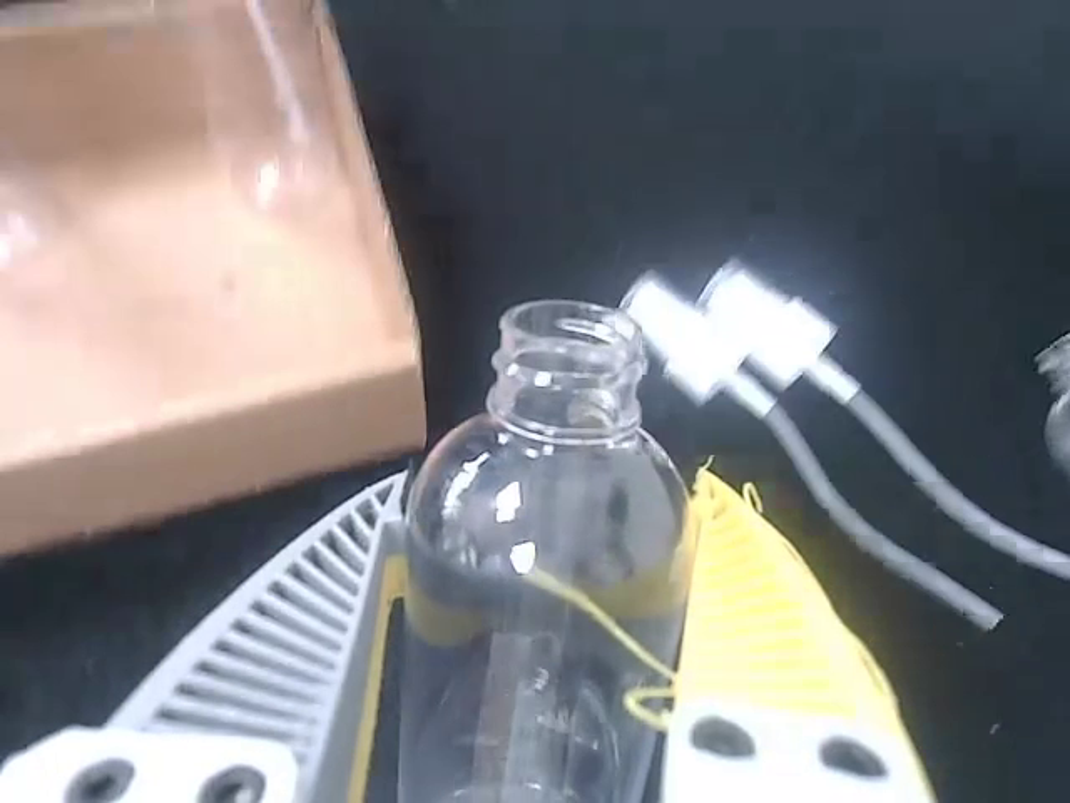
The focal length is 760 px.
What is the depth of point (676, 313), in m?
0.274
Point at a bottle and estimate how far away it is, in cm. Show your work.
Location: (547, 492)
Endpoints: (407, 549), (690, 557)
Apparent span = √((690 - 407)² + (557 - 549)²) = 283 px
Real span ≈ 4.1 cm
Depth = focal length × real span / apparent span = 760 × 4.1 / 283 = 11.0 cm
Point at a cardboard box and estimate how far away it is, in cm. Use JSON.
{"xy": [209, 343], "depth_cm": 26.4}
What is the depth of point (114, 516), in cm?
20.3
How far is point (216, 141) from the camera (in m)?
0.285
